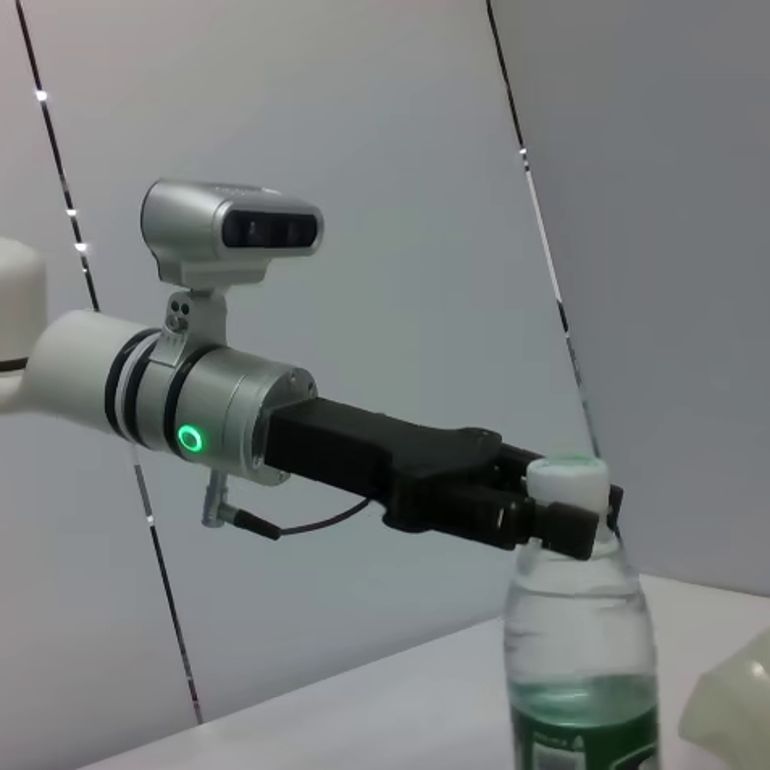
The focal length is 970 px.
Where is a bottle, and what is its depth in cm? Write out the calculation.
Pixel: (578, 622)
Endpoints: (505, 619), (647, 614)
Size in pixels = sqrt((647 - 505)**2 + (619 - 614)**2) = 142 px
Actual size ~ 5.8 cm
Depth = focal length * actual size / size in pixels = 970 * 5.8 / 142 = 39.6 cm
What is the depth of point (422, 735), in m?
0.645
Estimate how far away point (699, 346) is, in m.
0.760
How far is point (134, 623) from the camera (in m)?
0.800
